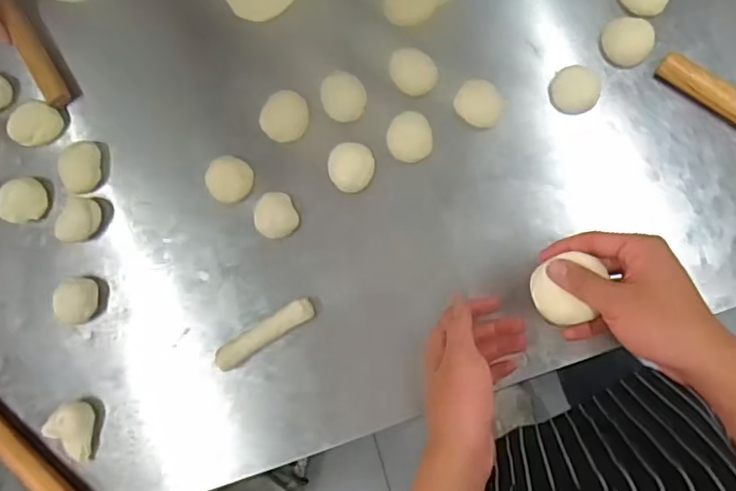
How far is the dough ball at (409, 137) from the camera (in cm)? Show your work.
Edge pixels: (410, 111), (410, 162)
Physical size ~ 5.6 cm
Apparent size = 162 - 111 = 51 px
Focal length ~ 600 px
Depth = focal length * physical size / apparent size = 600 * 5.6 / 51 = 65.9 cm
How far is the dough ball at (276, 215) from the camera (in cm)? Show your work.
Edge pixels: (276, 191), (276, 239)
Physical size ~ 5.1 cm
Apparent size = 239 - 191 = 48 px
Depth = focal length * physical size / apparent size = 600 * 5.1 / 48 = 63.8 cm
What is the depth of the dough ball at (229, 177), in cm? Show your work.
Edge pixels: (204, 179), (254, 179)
Physical size ~ 5.5 cm
Apparent size = 254 - 204 = 50 px
Depth = focal length * physical size / apparent size = 600 * 5.5 / 50 = 66.0 cm
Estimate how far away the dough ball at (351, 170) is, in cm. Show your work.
Edge pixels: (350, 142), (350, 193)
Physical size ~ 5.5 cm
Apparent size = 193 - 142 = 51 px
Depth = focal length * physical size / apparent size = 600 * 5.5 / 51 = 64.7 cm
